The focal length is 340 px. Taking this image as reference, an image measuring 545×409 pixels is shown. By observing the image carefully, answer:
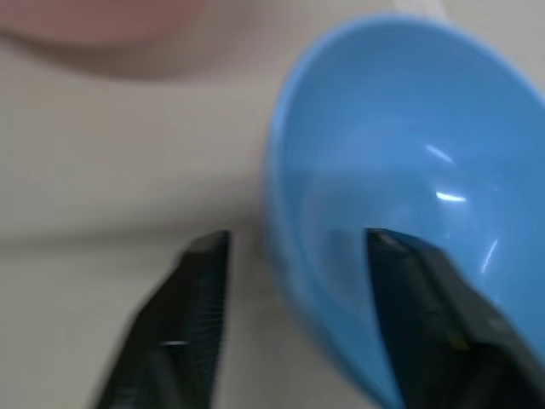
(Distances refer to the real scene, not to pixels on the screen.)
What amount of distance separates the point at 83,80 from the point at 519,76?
18.0 centimetres

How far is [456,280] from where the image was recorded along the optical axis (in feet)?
0.222

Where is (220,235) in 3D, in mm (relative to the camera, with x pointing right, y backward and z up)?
(-13, -91, -9)

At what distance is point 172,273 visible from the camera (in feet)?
0.246

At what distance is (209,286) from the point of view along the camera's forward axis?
3.00 inches

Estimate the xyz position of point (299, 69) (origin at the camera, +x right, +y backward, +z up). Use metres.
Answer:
(0.009, -0.096, 0.039)

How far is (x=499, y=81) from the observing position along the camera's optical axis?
0.144m

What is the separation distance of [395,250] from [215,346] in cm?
4.9

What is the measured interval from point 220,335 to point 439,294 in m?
0.051

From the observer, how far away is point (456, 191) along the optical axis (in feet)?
0.509

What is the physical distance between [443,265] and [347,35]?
0.066 meters

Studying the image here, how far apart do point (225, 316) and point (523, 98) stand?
0.153 metres

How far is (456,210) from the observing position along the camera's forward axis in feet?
0.506

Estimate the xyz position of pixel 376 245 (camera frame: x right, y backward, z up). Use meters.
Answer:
(0.030, -0.092, -0.011)

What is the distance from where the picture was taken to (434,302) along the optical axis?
0.065 metres

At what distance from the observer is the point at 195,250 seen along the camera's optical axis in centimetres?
8.2

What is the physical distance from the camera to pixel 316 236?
10.9 cm

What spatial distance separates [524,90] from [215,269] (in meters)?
0.152
